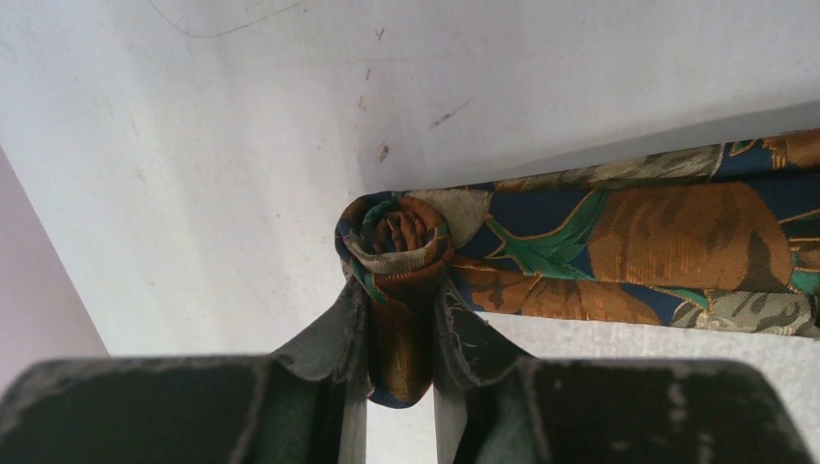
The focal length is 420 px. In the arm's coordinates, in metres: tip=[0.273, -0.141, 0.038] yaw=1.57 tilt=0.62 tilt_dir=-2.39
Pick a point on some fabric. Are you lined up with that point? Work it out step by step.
Fabric: pixel (667, 239)
Where the gripper would land if lowered straight down: (442, 243)
Error right in the picture ~ 0.078 m
Error up in the picture ~ 0.026 m
Picture right, in the arm's axes = (cos(yaw), sin(yaw)) = (cos(1.57), sin(1.57)) = (0.001, 1.000)
Picture up, in the arm's axes = (-sin(yaw), cos(yaw)) = (-1.000, 0.001)
Move = error right * picture right + error up * picture up = 0.078 * (0.001, 1.000) + 0.026 * (-1.000, 0.001) = (-0.026, 0.078) m
Goal = tip + move = (0.273, -0.141) + (-0.026, 0.078) = (0.247, -0.063) m
Distance to move = sqrt((-0.026)**2 + 0.078**2) = 0.082 m
Lined up (within 0.02 m)? 0.082 >= 0.02, so no
